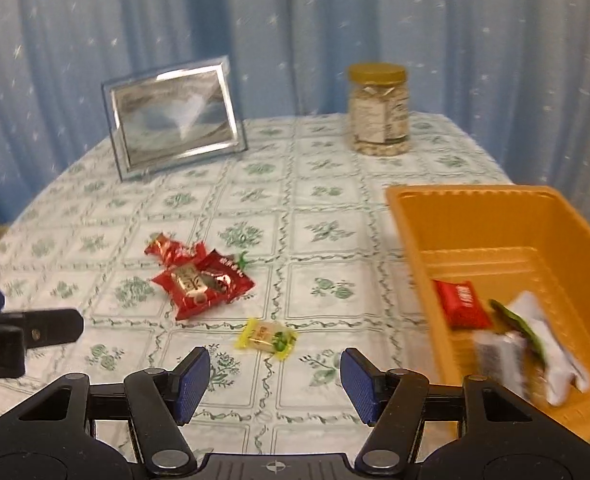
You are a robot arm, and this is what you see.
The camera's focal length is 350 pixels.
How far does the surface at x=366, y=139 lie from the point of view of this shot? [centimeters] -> 54.5cm
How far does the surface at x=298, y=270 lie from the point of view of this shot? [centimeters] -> 35.3cm
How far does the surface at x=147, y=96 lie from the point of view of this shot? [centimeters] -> 51.7cm
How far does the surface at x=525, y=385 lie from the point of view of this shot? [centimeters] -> 19.9cm
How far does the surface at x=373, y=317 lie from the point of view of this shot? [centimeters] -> 29.6cm
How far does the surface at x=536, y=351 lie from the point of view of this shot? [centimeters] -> 22.0cm
